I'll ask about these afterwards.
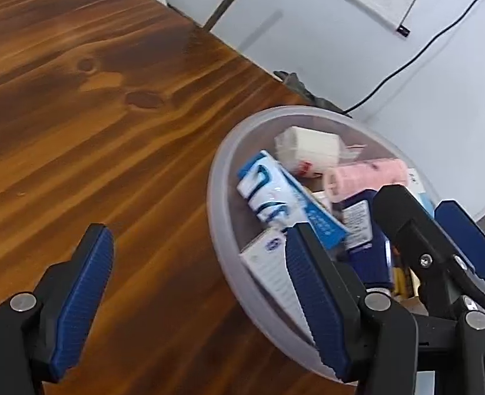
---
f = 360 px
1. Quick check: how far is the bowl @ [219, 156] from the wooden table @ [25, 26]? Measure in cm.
around 23.5 centimeters
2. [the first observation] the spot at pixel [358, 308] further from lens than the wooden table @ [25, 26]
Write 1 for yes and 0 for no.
0
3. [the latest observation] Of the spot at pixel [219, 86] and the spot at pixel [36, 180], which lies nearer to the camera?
the spot at pixel [36, 180]
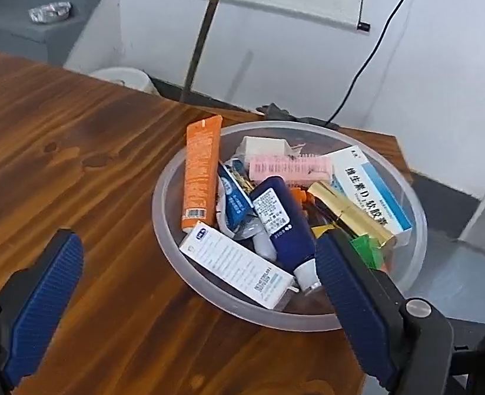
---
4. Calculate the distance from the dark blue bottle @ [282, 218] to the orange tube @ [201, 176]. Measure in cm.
around 7.9 centimeters
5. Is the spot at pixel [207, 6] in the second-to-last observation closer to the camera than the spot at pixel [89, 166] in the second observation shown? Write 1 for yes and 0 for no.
0
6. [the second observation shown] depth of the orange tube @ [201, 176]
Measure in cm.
around 28.5 centimeters
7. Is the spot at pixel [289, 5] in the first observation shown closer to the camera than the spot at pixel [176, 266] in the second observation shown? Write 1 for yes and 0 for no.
0
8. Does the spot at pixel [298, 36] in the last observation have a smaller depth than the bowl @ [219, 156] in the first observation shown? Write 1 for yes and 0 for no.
0
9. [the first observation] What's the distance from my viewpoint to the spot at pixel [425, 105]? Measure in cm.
around 104.4 centimeters
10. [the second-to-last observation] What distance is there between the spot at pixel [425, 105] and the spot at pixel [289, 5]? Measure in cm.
around 56.9 centimeters
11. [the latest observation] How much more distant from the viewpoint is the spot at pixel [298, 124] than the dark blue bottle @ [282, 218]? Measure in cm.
around 11.6 centimeters
